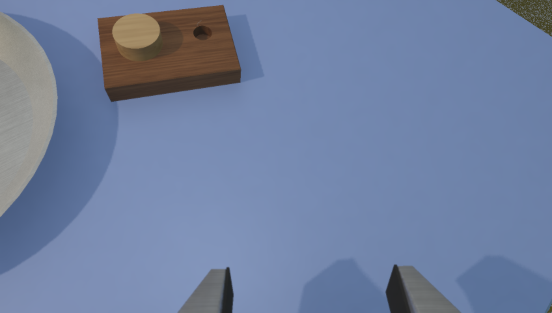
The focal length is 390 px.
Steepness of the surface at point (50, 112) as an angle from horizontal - 49 deg
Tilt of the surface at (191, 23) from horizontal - 0 deg
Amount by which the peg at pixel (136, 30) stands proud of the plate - 0.4 inches
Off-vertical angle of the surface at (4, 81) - 90 deg
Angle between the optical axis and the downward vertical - 26 deg
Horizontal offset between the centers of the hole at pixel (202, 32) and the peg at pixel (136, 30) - 1.2 inches
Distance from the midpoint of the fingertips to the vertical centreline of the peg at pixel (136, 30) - 5.3 inches
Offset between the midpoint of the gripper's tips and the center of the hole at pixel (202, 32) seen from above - 5.1 inches
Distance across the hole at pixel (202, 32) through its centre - 0.4 inches
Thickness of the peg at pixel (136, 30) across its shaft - 0.8 inches
